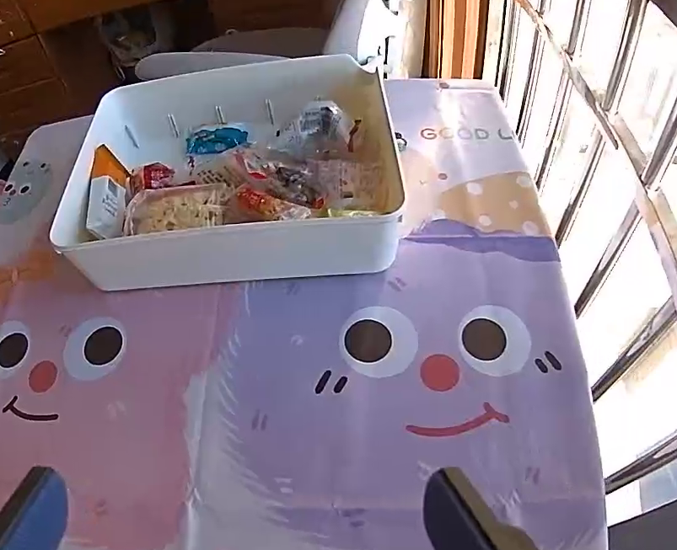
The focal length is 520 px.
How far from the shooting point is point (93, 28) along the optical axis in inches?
56.48

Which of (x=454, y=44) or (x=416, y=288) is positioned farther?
(x=454, y=44)

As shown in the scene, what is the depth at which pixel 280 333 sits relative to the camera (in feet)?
1.462

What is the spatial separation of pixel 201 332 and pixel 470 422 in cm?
24.6

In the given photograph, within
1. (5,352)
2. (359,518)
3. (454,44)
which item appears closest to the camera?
(359,518)

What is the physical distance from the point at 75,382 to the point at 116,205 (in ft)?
0.607

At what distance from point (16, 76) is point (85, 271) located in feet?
3.962

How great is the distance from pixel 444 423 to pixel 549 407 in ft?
0.304

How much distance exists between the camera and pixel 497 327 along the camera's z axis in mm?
439

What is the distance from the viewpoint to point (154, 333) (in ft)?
1.483

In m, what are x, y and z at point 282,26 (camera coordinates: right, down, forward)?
(-0.120, -0.641, 1.210)

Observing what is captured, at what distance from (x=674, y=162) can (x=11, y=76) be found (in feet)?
5.198

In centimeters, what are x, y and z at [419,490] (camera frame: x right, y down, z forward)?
(6.6, 16.0, 36.3)

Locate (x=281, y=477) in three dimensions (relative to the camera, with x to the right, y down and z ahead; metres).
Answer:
(-0.041, 0.156, 0.374)

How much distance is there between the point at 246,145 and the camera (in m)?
0.585

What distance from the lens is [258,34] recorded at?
1.123m

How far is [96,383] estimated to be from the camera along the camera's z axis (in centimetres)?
42.4

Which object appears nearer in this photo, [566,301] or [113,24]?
[566,301]

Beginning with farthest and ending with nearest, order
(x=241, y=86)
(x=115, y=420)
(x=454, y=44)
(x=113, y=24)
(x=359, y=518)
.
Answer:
(x=113, y=24) > (x=454, y=44) > (x=241, y=86) > (x=115, y=420) > (x=359, y=518)

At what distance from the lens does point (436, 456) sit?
0.378 m

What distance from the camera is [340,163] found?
1.640 ft

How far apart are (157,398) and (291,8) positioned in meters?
1.085
